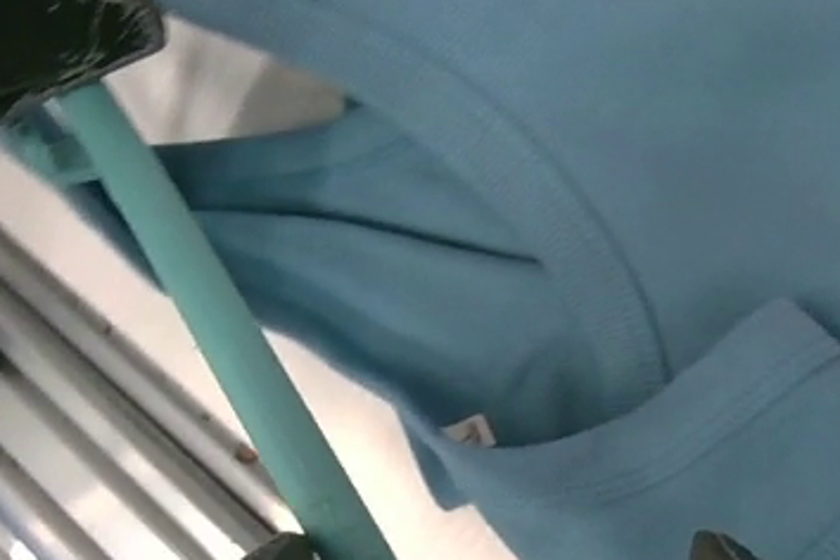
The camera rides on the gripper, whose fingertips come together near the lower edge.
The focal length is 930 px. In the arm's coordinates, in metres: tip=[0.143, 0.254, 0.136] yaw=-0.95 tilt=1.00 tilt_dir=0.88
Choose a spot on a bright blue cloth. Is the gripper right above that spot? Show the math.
Bright blue cloth: at (739, 179)
Spot straight below the gripper: (629, 527)
Gap right in the picture ~ 0.025 m
Gap up in the picture ~ 0.089 m
Picture right, in the arm's axes = (cos(yaw), sin(yaw)) = (cos(-0.95), sin(-0.95)) = (0.582, -0.813)
Picture up, in the arm's axes = (-sin(yaw), cos(yaw)) = (0.813, 0.582)
Move = gap right * picture right + gap up * picture up = 0.025 * (0.582, -0.813) + 0.089 * (0.813, 0.582) = (0.087, 0.031) m
Target = tip + move = (0.143, 0.254) + (0.087, 0.031) = (0.230, 0.285) m
Distance to move = sqrt(0.087**2 + 0.031**2) = 0.092 m
Lined up (within 0.02 m)? 0.092 >= 0.02, so no
